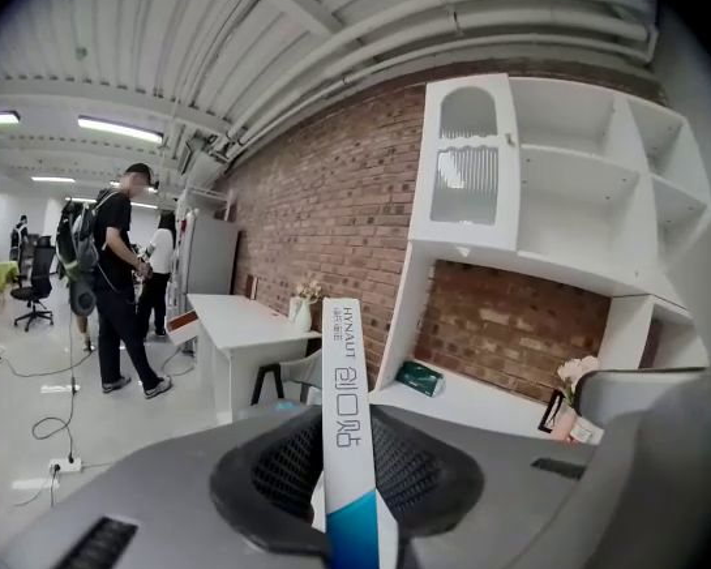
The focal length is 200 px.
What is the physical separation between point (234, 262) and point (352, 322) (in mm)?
2582

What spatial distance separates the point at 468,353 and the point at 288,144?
2.234m

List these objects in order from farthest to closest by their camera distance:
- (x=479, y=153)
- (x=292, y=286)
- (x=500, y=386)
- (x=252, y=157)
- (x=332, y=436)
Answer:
(x=252, y=157) > (x=292, y=286) > (x=500, y=386) > (x=479, y=153) > (x=332, y=436)

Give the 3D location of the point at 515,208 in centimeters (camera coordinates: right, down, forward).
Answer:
(41.6, -20.7, 42.6)

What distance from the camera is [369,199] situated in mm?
1101

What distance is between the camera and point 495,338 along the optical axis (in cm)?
68.8

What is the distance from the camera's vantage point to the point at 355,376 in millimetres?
96

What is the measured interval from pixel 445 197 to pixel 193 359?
2.464m

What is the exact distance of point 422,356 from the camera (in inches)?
33.79

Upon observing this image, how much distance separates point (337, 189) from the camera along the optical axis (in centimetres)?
125.4

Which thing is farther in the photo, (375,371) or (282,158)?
(282,158)

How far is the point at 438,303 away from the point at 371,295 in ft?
1.173

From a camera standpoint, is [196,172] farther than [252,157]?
Yes

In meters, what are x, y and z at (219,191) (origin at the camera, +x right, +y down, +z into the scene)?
(-2.409, -1.752, 2.972)

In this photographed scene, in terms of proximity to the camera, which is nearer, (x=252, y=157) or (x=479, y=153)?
(x=479, y=153)

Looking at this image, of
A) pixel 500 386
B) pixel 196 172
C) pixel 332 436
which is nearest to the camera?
pixel 332 436

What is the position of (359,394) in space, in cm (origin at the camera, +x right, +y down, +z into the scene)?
(0.3, 5.7, 9.2)

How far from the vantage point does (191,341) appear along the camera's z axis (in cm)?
170.9

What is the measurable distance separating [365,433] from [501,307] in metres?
0.839

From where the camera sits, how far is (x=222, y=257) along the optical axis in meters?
1.943

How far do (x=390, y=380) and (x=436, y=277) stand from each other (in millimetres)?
488

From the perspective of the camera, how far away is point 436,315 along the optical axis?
2.765ft

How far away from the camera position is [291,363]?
3.116 feet
